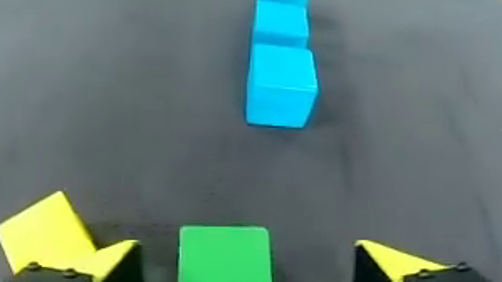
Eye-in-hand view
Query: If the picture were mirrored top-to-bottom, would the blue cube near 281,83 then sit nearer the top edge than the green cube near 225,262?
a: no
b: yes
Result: a
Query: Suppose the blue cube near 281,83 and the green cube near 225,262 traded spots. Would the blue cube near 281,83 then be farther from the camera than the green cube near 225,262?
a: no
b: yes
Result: a
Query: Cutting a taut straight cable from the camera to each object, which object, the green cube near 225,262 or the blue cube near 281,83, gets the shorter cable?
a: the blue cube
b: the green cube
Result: b
